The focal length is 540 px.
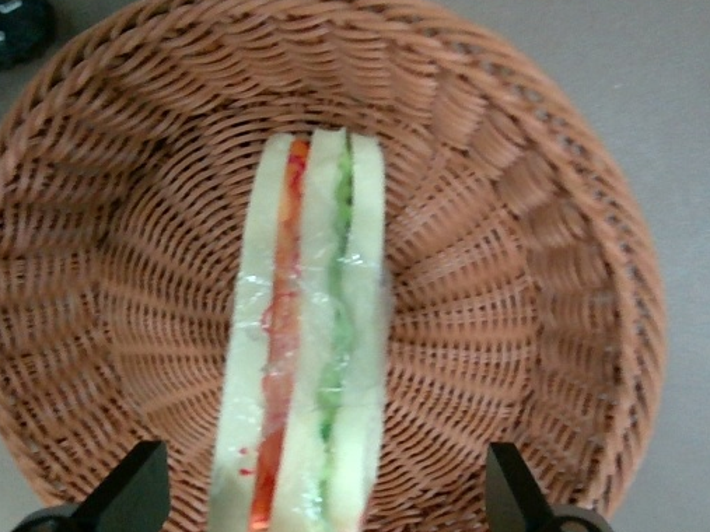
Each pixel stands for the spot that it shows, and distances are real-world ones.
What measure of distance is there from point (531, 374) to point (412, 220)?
91 mm

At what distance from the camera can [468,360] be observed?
0.246 meters

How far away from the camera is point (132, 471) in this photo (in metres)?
0.130

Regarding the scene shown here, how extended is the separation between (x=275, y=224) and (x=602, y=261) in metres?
0.117

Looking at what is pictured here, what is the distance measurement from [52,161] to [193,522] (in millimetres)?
191

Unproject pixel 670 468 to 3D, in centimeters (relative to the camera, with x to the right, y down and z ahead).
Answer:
(15.7, 10.1, 26.2)

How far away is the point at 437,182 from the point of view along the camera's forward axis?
230 millimetres

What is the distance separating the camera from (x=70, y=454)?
26.8cm

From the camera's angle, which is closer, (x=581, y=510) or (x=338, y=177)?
(x=581, y=510)

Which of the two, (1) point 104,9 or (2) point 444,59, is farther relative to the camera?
(1) point 104,9

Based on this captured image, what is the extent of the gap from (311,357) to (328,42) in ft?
0.374

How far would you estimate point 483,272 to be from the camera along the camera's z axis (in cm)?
23.5

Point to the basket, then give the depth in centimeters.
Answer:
[102, 214], 26.2 centimeters

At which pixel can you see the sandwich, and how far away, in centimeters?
[301, 356], 16.9 centimeters

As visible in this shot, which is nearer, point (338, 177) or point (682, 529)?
point (338, 177)

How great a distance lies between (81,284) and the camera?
271mm

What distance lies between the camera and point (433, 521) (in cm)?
26.8

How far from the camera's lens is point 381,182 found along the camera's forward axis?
0.203 meters

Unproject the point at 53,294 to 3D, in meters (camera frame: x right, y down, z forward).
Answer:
(-0.143, 0.014, 0.261)
